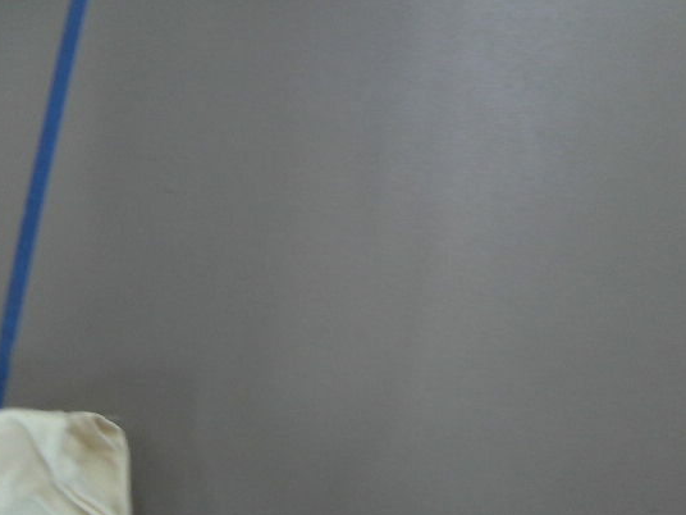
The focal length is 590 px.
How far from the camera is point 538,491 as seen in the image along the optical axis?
32.0cm

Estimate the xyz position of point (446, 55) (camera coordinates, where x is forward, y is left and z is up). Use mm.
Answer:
(349, -60, 118)

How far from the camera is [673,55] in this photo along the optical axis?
35.1 cm

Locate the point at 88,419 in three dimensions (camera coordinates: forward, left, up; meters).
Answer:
(0.311, 0.135, -0.086)

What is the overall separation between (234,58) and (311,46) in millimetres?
46

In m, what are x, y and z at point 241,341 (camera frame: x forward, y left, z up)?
(0.325, 0.056, -0.046)

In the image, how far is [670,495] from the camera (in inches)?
12.62

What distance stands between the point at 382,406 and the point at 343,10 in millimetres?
230

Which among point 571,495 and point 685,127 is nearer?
point 571,495

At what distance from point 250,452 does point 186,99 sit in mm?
203

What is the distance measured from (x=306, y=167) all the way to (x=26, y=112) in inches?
6.53

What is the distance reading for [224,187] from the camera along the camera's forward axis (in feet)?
1.106

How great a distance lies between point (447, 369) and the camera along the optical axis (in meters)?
0.326

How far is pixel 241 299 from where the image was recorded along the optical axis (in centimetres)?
32.8

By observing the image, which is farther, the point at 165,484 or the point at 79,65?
the point at 79,65

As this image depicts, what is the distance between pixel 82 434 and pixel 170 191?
140 mm

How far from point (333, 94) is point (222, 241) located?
10.7cm

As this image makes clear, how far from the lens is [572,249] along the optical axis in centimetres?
33.7

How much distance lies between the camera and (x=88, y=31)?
0.347m

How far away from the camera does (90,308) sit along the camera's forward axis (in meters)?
0.326
